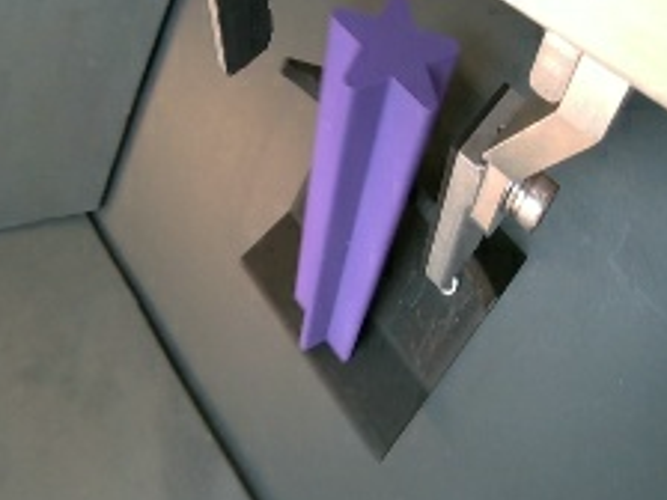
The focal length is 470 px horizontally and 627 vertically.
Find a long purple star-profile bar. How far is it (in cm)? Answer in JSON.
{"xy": [385, 78], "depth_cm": 14.2}
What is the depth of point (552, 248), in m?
0.23
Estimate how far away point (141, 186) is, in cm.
38.5
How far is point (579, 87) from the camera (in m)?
0.09
